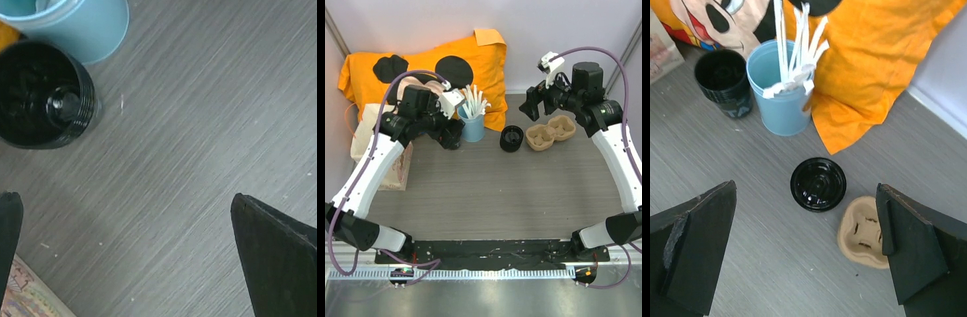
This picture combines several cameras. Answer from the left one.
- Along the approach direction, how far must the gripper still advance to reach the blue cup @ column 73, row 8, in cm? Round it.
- 18 cm
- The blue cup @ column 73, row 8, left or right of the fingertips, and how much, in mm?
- 41 mm left
